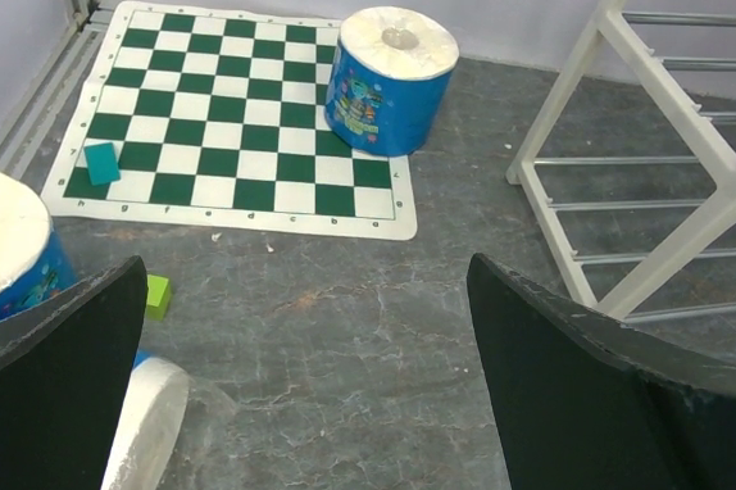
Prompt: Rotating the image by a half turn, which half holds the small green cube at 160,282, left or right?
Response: Right

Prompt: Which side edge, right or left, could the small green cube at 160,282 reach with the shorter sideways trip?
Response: Left

